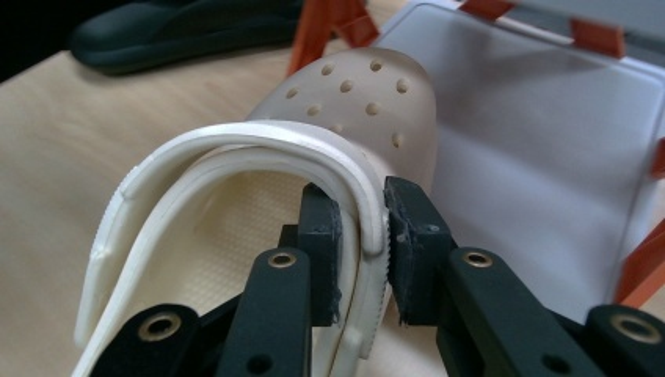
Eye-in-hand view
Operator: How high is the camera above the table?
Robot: 7.7 in
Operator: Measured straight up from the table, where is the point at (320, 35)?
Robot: 2.2 in
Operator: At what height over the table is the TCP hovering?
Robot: 3.8 in
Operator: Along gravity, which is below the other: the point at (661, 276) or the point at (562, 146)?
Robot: the point at (562, 146)
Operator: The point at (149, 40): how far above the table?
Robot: 1.1 in
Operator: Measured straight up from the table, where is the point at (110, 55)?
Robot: 0.9 in
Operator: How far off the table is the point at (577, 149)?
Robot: 0.0 in
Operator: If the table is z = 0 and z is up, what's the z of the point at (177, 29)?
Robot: 1.2 in
